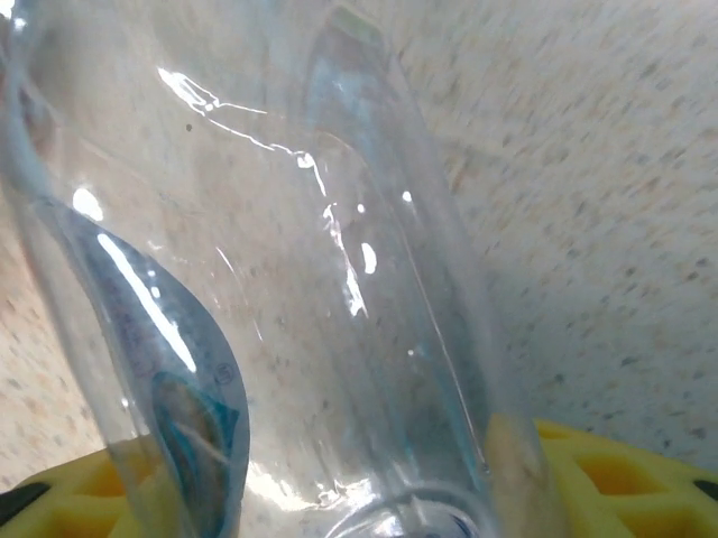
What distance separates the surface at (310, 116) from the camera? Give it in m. 0.160 m
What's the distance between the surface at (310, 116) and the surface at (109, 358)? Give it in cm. 11.8 cm
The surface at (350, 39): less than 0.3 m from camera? Yes
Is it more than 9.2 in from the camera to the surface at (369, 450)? No
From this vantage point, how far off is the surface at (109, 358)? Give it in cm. 16.5 cm
